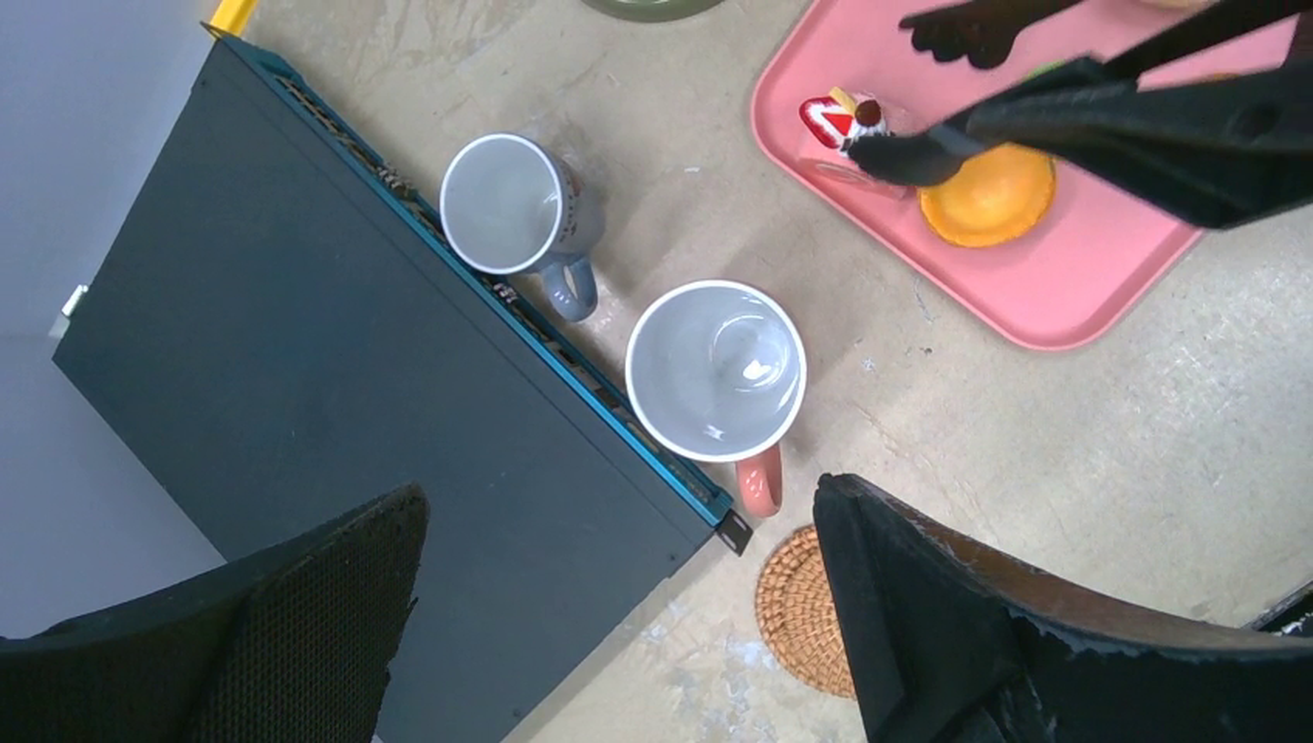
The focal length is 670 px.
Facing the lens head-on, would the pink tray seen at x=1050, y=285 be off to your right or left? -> Left
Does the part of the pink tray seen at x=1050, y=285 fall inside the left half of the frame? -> No
